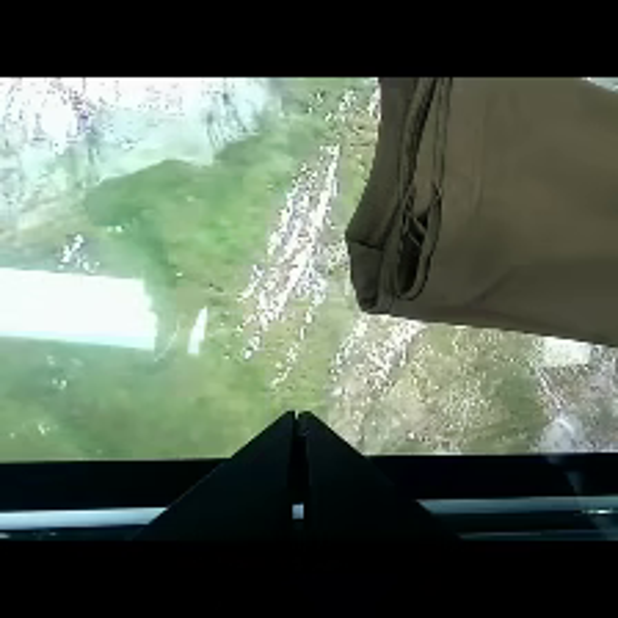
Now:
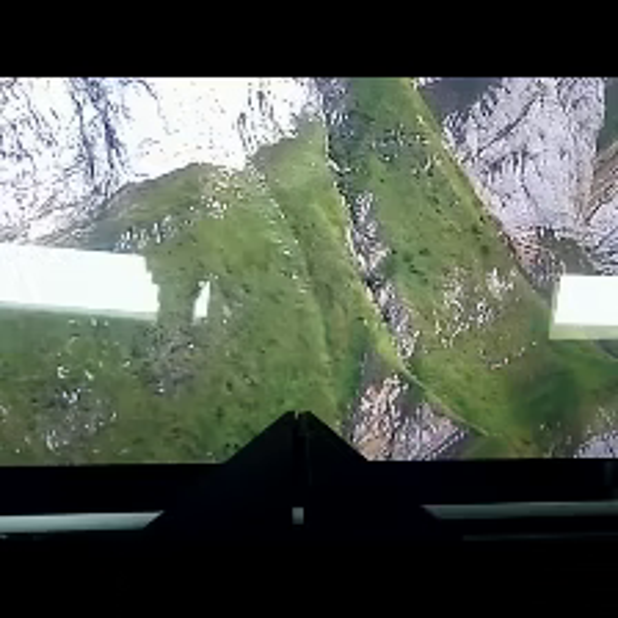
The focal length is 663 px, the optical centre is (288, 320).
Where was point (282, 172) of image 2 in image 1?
[250, 167]
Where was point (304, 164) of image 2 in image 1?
[270, 160]
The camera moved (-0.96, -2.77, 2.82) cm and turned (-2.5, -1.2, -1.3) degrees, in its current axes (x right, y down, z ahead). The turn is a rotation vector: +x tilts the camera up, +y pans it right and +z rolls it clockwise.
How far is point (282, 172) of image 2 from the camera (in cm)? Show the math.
Same point in image 1: (250, 167)
Lens distortion: small
Without the rotation = (250, 167) rotated by (2.5, 1.2, 1.3) degrees = (267, 136)
Disparity in y = 136 - 172 = -36 px
Pixels from centre = 136 - 320 = -184 px
Depth = (focal length * move down - pixels from centre * move ahead) / disparity = (663 * (-2.77) - (-184) * 2.82) / (-36) = (-1836.51 - (-518.88)) / (-36) = -1317.63 / (-36) = 36.6 cm
